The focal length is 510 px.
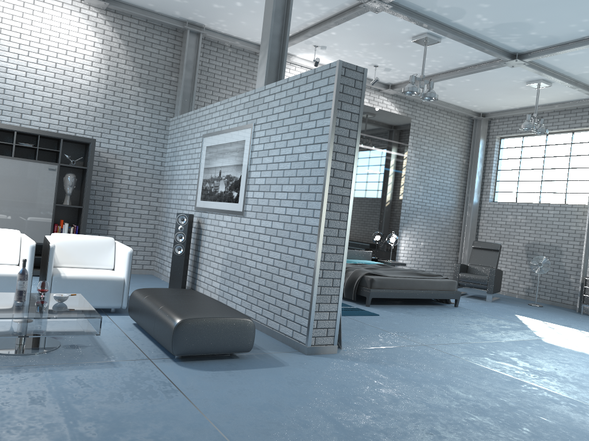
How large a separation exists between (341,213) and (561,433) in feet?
7.33

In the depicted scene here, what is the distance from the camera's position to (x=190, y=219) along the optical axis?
254 inches

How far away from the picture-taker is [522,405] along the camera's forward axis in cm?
359

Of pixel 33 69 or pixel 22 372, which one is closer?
pixel 22 372

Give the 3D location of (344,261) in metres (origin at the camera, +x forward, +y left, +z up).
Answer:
(4.43, -0.43, -0.36)

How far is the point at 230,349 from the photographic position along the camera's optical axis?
3.88m

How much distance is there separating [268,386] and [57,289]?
2468mm

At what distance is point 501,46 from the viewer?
7.54 m

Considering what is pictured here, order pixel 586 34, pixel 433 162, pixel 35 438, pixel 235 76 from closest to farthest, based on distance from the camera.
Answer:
pixel 35 438 → pixel 586 34 → pixel 235 76 → pixel 433 162

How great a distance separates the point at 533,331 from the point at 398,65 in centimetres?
488

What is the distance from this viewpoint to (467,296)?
10.0 meters

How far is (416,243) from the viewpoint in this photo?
438 inches

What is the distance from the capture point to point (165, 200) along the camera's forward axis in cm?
793

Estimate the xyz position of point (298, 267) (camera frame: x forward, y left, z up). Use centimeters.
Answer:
(452, -4, -42)

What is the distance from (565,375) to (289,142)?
328cm

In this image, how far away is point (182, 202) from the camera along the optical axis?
7.25m

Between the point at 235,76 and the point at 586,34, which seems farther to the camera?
the point at 235,76

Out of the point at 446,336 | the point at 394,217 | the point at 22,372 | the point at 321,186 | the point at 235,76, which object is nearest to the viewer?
the point at 22,372

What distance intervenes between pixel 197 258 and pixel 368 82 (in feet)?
17.4

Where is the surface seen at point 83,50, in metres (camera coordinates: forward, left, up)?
(7.39, 3.06, 2.47)

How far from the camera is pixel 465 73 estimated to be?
858cm

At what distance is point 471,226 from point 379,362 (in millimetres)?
8012
